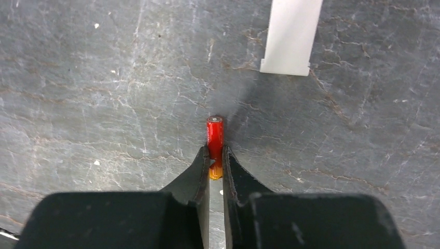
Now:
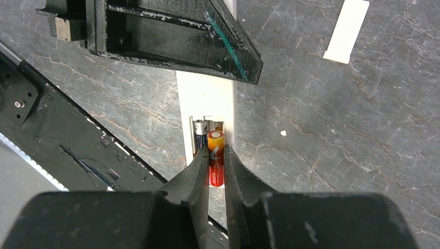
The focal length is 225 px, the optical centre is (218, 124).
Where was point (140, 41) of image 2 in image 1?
moved
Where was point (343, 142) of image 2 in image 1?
[318, 192]
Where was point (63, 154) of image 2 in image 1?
out of view
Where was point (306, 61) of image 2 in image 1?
[232, 82]
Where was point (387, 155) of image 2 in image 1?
[386, 200]
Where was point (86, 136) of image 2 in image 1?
out of view
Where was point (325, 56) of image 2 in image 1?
[263, 68]
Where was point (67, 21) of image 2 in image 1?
moved
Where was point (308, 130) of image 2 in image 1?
hidden
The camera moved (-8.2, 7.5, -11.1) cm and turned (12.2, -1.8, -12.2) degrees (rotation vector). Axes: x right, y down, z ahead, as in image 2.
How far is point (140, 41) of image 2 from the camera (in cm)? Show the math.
Same point in image 1: it moved, so can't triangulate
Estimated depth ≈ 11.9 cm
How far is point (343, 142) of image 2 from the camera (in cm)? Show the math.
Same point in image 1: (318, 192)
Lens distortion: small
Corrected for the turn = (318, 192) rotated by (-12.2, 1.8, 12.2) degrees = (314, 274)
Parallax in y = 274 - 142 = 132 px
Pixels from centre = 274 - 124 = 150 px
Depth = (focal length * move down - pixels from centre * move ahead) / parallax = (225 * 7.5 - 150 * (-11.1)) / 132 = (1687.5 - (-1665)) / 132 = 3352.5 / 132 = 25.4 cm
